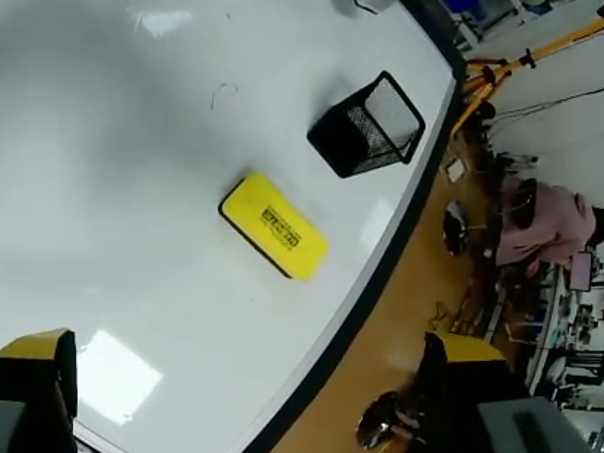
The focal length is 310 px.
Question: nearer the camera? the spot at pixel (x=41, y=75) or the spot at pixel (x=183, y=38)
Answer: The spot at pixel (x=41, y=75)

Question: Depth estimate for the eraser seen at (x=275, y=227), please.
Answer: 0.284 m

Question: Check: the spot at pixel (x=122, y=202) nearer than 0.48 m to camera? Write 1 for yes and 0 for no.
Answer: 1

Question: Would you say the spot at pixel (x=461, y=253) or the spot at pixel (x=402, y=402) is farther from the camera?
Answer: The spot at pixel (x=461, y=253)

